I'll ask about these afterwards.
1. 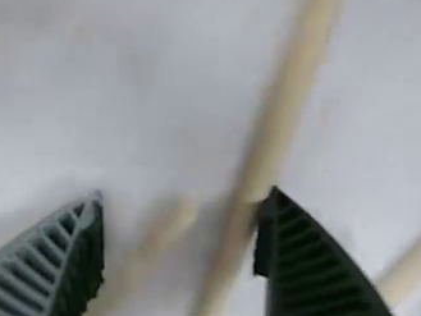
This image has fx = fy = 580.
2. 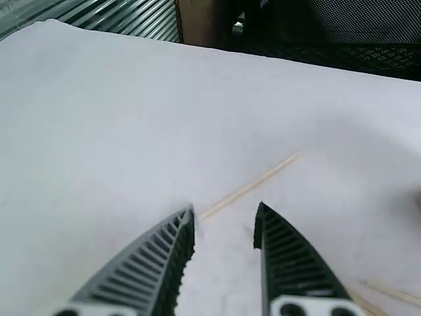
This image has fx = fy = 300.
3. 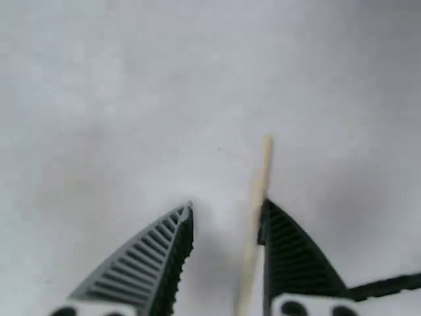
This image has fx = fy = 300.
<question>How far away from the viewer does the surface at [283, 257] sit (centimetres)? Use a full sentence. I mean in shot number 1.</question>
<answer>The distance between the lens and the surface at [283, 257] is 11.2 cm.</answer>
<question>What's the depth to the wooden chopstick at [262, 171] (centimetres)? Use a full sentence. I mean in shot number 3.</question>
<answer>Relative to the camera, the wooden chopstick at [262, 171] sits at a depth of 12.6 cm.</answer>
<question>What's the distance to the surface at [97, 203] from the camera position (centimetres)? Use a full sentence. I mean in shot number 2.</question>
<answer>The range from the camera to the surface at [97, 203] is 24.7 cm.</answer>
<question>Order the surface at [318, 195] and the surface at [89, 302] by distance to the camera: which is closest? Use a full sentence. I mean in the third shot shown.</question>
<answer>Looking at the surface at [318, 195] and the surface at [89, 302], what sits nearer the lens is the surface at [89, 302].</answer>
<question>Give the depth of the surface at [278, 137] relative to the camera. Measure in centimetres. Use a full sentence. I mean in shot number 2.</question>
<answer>In camera coordinates, the surface at [278, 137] has a depth of 29.6 cm.</answer>
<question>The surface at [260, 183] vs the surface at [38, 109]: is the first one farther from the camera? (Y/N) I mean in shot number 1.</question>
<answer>Y</answer>
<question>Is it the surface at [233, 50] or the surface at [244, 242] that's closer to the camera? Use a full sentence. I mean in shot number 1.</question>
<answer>Of the surface at [233, 50] and the surface at [244, 242], the one in front from the camera's view is the surface at [233, 50].</answer>
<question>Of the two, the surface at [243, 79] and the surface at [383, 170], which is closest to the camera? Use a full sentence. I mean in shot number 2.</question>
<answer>When the surface at [243, 79] and the surface at [383, 170] are compared by distance to the camera, the closer is the surface at [383, 170].</answer>
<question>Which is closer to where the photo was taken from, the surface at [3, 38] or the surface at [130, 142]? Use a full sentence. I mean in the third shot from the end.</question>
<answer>From the camera's viewpoint, the closer of the surface at [3, 38] and the surface at [130, 142] is the surface at [3, 38].</answer>
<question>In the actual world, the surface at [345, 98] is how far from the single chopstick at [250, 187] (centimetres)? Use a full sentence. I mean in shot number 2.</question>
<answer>The single chopstick at [250, 187] lies at a distance from the surface at [345, 98] of about 16.8 cm.</answer>
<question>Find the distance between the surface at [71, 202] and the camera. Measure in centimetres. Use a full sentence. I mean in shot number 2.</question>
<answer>The z-distance from the camera to the surface at [71, 202] is 24.8 cm.</answer>
